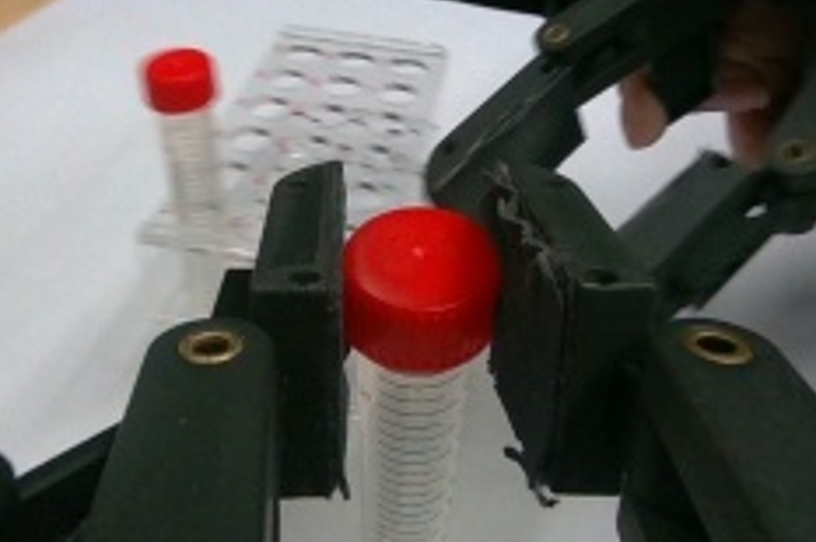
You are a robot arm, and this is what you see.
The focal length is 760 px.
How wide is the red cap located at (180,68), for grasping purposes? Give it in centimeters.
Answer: 1.8 centimetres
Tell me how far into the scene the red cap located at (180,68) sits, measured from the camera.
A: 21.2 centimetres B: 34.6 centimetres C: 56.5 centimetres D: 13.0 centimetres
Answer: A
